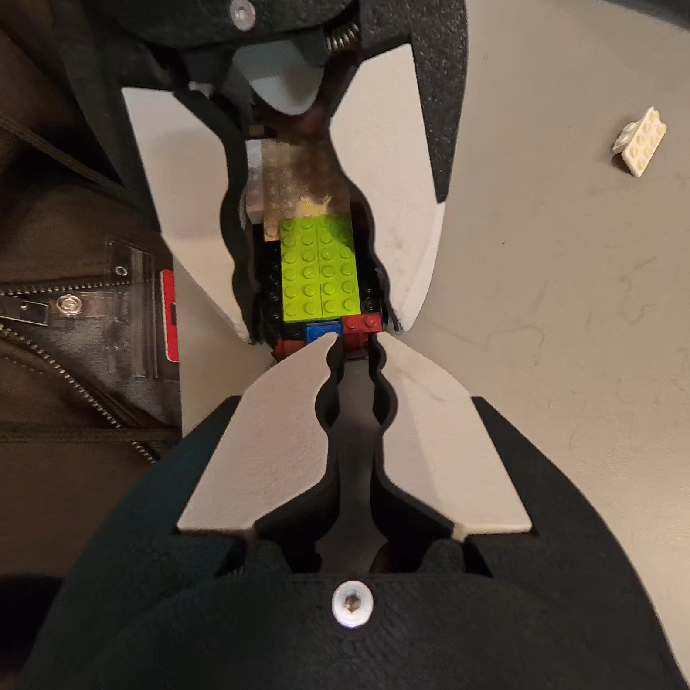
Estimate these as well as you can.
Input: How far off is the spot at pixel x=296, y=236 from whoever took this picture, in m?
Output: 0.158
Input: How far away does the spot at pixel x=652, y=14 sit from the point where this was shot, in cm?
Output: 20.4
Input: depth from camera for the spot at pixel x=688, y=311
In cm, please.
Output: 15.4
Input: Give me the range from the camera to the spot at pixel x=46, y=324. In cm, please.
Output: 15.2
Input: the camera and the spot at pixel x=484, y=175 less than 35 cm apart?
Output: Yes
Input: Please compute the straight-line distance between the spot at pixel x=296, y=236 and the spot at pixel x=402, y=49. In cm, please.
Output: 8.0
